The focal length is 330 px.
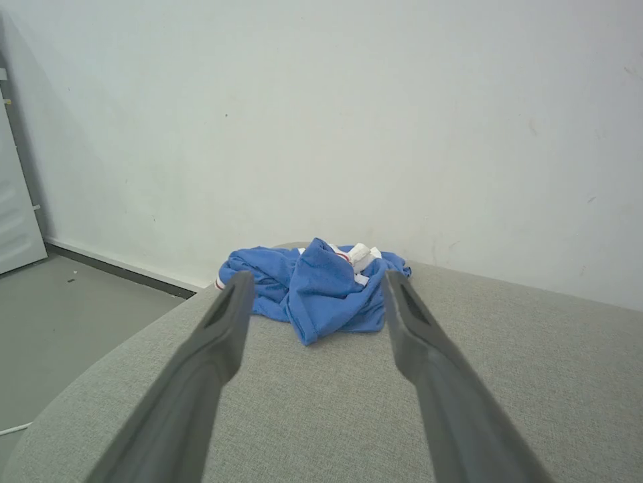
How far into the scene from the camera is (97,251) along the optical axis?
49.00 inches

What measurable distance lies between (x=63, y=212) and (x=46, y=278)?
0.805ft

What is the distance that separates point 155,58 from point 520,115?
83.3cm

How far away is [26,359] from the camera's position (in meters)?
0.842

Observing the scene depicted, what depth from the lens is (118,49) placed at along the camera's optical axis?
33.61 inches

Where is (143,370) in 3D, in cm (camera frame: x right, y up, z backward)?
(-17.8, -12.9, -33.6)

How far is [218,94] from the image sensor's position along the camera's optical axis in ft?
2.545

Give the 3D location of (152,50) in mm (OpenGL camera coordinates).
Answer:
(-419, 472, -811)

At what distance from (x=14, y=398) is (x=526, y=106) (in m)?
1.187

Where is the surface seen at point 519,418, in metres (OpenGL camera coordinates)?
(0.157, -0.141, -0.260)

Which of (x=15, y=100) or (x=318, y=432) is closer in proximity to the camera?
(x=318, y=432)

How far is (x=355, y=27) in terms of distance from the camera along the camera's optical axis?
23.69 inches

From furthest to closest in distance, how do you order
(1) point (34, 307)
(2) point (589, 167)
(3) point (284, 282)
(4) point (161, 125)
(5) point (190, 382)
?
(1) point (34, 307) > (4) point (161, 125) > (2) point (589, 167) > (3) point (284, 282) > (5) point (190, 382)

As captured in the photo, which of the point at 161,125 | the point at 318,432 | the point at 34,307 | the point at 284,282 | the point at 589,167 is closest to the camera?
the point at 318,432

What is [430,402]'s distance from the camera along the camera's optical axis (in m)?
0.070

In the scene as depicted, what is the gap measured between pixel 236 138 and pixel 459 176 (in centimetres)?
51.3

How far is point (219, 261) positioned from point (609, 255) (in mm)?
909

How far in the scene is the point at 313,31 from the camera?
63.6 centimetres

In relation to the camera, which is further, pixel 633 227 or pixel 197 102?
pixel 197 102

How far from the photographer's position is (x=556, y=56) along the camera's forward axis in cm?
49.3

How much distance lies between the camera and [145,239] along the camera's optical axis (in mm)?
1096

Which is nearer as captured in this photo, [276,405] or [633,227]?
[276,405]

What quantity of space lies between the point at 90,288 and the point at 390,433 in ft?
4.076
